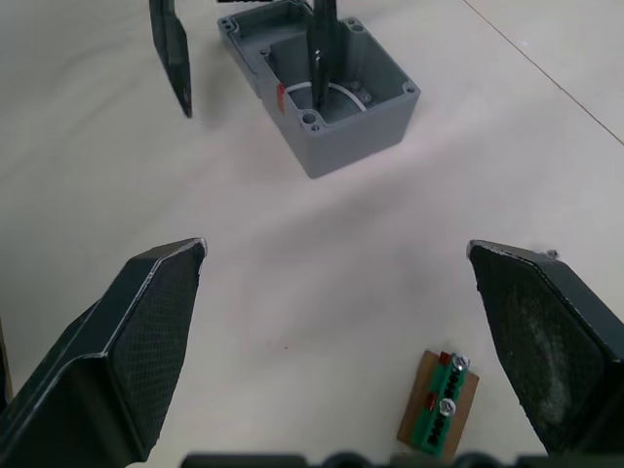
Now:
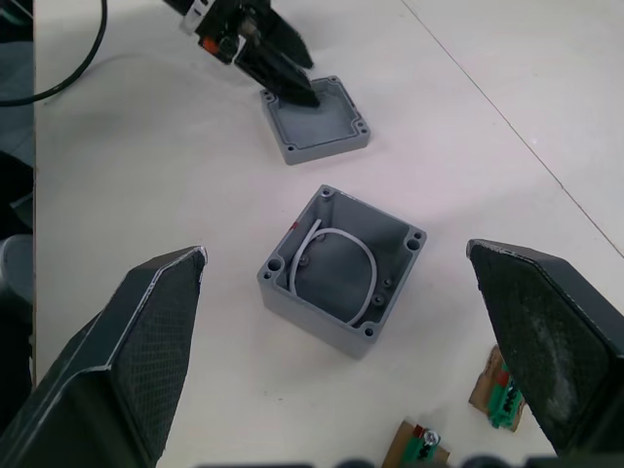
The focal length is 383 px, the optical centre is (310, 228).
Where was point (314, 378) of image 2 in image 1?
[322, 321]
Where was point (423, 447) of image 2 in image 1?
[452, 373]
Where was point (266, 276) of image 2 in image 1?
moved
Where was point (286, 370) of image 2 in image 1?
[290, 318]
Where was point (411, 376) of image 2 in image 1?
[428, 304]
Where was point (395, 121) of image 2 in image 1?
hidden
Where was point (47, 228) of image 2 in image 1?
out of view
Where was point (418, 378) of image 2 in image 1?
[435, 304]
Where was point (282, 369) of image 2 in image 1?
[285, 316]
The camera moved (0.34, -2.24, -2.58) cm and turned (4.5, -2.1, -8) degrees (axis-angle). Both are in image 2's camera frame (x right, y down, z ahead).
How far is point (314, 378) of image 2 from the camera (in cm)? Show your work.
In image 1: (322, 321)
Lens distortion: small
Without the rotation = (322, 321) rotated by (-4.5, 2.1, 8) degrees = (321, 355)
Disparity in y = 355 - 378 = -23 px
Pixels from centre = 355 - 228 = 127 px
Depth = (focal length * move down - pixels from centre * move ahead) / disparity = (383 * (-2.24) - 127 * (-2.58)) / (-23) = (-857.92 - (-327.66)) / (-23) = -530.26 / (-23) = 23.1 cm
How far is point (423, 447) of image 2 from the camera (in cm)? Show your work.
In image 1: (452, 373)
Lens distortion: small
Without the rotation = (452, 373) rotated by (-4.5, 2.1, 8) degrees = (449, 431)
Disparity in x = 449 - 423 = 26 px
Pixels from centre = 449 - 310 = 139 px
Depth = (focal length * move right - pixels from centre * move ahead) / disparity = (383 * 0.34 - 139 * (-2.58)) / 26 = (130.22 - (-358.62)) / 26 = 488.84 / 26 = 18.8 cm
